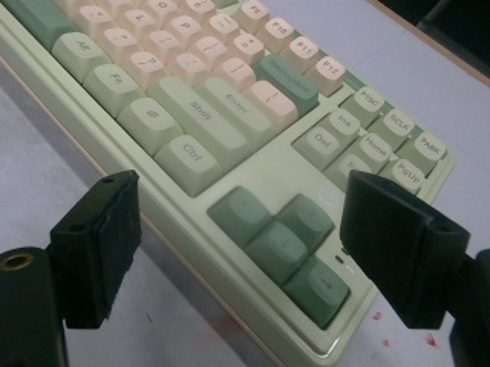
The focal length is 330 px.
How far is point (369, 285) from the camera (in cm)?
12.6
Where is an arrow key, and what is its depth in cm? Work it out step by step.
Location: (282, 245)
Edges: (262, 234), (296, 269)
Size in the image = √((296 − 262)² + (269 − 234)²) = 49 px
Real size ≈ 1.7 cm
Depth = focal length × real size / size in the image = 330 × 1.7 / 49 = 11.4 cm
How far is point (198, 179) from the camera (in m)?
0.125
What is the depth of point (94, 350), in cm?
10.7
